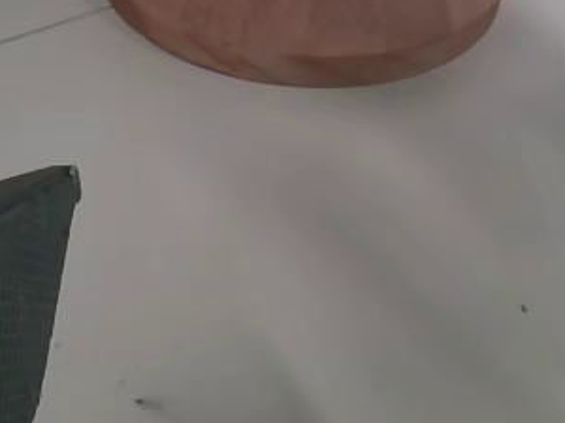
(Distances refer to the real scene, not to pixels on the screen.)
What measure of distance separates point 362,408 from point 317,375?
11 millimetres

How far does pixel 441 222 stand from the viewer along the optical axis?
0.178 metres

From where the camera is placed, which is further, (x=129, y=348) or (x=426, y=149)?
(x=426, y=149)

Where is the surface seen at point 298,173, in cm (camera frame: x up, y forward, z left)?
(1.0, 18.6, -0.4)

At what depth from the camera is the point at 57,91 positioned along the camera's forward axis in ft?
0.654

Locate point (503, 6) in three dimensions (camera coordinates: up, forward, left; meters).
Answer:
(0.068, 0.243, -0.074)

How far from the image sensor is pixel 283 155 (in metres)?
0.190

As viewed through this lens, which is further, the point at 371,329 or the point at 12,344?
the point at 371,329

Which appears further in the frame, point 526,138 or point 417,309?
point 526,138

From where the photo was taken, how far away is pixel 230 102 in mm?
201

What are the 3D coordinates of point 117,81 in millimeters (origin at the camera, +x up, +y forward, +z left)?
(36, 204, 46)

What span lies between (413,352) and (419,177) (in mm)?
51

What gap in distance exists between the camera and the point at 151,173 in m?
0.182

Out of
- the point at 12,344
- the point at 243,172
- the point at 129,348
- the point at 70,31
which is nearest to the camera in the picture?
the point at 12,344

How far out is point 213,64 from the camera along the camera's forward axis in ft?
0.682

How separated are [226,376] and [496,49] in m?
0.137

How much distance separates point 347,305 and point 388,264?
15 mm

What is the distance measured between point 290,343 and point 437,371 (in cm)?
2.9

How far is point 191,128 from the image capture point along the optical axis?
0.635ft

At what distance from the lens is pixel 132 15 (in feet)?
0.711

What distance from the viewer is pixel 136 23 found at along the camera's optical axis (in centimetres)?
21.6

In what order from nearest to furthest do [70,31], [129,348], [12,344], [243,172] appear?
[12,344] < [129,348] < [243,172] < [70,31]
